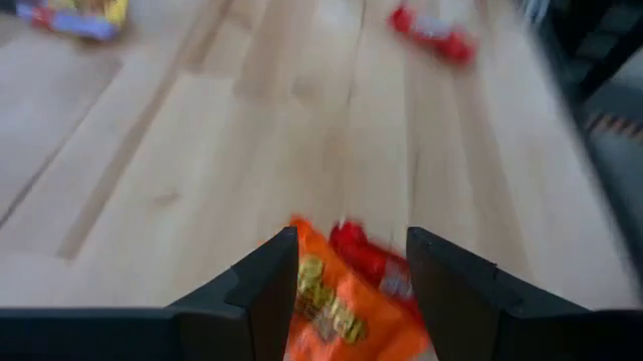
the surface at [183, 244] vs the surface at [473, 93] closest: surface at [183, 244]
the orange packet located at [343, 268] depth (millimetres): 157
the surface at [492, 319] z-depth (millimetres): 61
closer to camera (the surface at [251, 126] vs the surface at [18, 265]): surface at [18, 265]
